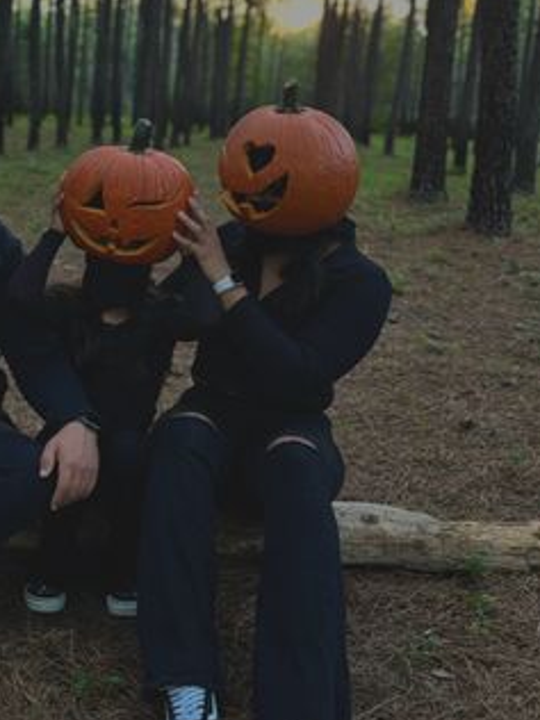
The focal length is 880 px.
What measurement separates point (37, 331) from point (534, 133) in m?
16.0

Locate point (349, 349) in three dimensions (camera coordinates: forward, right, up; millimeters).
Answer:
(2938, 253, 37)

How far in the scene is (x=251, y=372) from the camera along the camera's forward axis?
2.89 metres

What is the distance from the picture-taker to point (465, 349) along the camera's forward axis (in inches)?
270

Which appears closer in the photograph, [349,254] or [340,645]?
[340,645]

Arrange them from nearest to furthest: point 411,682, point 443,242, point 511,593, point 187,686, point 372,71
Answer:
point 187,686 → point 411,682 → point 511,593 → point 443,242 → point 372,71

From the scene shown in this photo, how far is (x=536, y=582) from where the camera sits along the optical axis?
3.55m

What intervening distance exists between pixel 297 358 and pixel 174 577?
766 millimetres

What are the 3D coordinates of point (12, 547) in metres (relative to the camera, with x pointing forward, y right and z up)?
(3.21, -0.95, -0.69)

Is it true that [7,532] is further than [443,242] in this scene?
No

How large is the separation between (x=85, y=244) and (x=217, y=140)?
27.8 meters

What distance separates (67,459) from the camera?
2782mm

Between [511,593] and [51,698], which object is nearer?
[51,698]

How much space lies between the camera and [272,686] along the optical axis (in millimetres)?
2480

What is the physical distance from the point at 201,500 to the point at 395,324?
501 centimetres

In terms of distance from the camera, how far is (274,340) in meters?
2.78

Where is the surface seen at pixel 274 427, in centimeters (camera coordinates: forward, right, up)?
(296, 1, -22)

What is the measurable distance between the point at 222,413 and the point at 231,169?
2.70ft

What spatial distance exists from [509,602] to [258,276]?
58.9 inches

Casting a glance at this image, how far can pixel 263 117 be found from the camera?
2958 mm

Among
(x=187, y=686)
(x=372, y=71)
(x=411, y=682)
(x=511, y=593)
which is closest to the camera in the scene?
(x=187, y=686)

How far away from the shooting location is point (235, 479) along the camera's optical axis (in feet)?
10.0

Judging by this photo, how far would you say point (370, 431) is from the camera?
5.08 m
